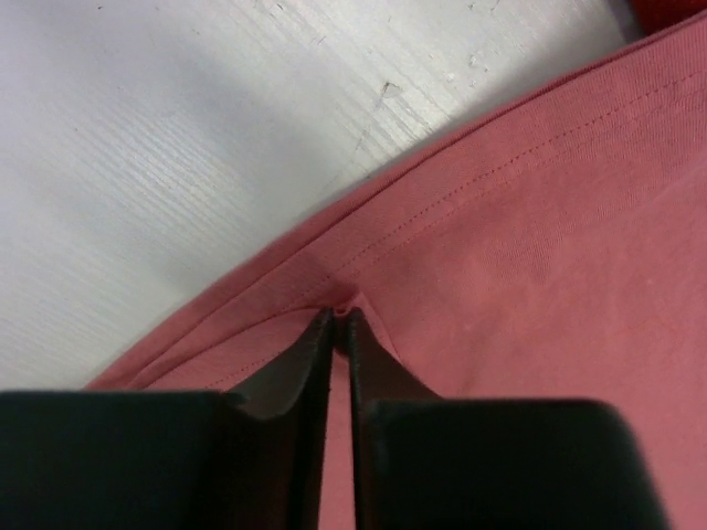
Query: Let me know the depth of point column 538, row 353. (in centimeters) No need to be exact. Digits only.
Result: 17
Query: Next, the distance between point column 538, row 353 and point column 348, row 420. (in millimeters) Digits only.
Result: 81
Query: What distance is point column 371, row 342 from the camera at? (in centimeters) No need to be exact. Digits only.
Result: 12
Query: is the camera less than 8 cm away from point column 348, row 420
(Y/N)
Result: N.
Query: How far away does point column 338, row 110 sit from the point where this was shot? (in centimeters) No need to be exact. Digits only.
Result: 13
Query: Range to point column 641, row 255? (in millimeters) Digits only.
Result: 159
